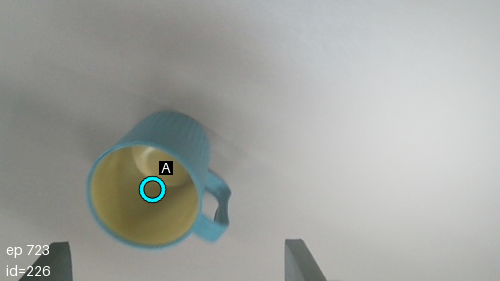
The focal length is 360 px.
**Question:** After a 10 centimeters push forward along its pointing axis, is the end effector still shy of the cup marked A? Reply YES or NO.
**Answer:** YES

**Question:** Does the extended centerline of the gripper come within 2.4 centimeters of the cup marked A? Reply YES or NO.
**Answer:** NO

